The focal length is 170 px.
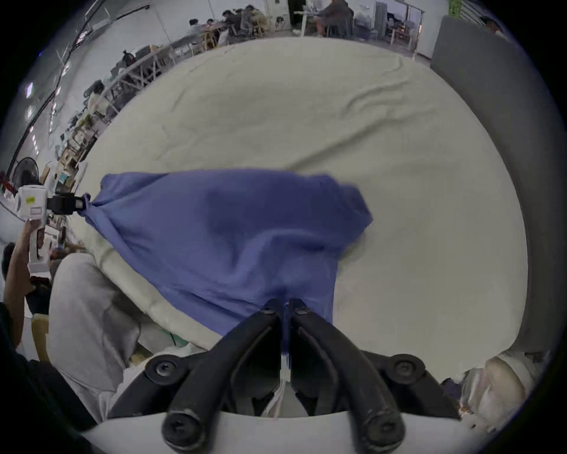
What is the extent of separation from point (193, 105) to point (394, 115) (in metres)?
0.470

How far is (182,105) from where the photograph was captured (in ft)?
1.093

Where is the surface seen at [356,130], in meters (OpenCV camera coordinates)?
(0.118, -0.156, 0.226)

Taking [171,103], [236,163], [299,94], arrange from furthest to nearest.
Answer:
[171,103]
[299,94]
[236,163]

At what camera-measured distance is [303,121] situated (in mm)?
243

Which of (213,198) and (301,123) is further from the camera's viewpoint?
(301,123)

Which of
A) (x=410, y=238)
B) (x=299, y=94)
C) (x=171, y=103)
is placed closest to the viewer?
(x=410, y=238)

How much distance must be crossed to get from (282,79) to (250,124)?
0.675 ft

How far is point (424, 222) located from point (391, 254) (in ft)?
0.216

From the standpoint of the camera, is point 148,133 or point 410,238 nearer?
point 410,238

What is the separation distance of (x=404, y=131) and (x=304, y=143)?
0.195 meters

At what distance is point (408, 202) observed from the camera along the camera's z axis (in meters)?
0.177

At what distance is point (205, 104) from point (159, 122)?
0.517ft

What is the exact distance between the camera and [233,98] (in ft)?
0.984

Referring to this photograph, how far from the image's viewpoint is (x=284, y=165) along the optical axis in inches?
8.38

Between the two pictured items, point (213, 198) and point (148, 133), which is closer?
point (213, 198)

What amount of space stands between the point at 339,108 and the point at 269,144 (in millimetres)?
161

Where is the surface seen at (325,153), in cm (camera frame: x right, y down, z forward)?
(5.8, -10.2, 21.4)

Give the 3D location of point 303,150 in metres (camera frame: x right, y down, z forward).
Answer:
(0.028, -0.107, 0.219)

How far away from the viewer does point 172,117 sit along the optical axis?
31.7 cm

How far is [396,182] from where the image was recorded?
188mm

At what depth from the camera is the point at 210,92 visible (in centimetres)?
33.4

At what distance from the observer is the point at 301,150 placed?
0.220 meters
